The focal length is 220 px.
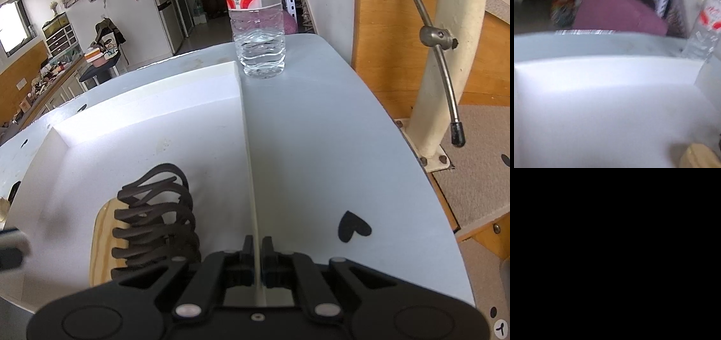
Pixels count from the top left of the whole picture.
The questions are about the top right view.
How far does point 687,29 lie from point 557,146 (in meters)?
0.581

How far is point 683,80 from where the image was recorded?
1.200ft

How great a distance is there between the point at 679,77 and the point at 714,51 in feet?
0.847

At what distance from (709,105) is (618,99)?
152mm

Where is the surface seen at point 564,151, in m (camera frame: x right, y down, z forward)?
(-0.056, 0.067, 0.211)

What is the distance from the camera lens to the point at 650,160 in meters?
0.219

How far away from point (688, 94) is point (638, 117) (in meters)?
0.118

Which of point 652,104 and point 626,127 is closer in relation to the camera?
point 626,127

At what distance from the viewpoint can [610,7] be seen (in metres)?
0.844

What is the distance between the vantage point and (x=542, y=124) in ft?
0.782

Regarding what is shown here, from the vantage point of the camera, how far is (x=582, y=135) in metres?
0.234

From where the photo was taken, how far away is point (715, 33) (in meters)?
0.365

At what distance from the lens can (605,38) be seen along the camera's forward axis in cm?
47.8

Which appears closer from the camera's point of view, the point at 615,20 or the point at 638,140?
the point at 638,140

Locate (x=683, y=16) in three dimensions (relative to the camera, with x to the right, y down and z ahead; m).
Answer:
(0.206, -0.240, 0.690)

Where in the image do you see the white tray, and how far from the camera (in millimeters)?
[596, 125], 249 millimeters

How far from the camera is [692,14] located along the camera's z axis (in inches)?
25.02
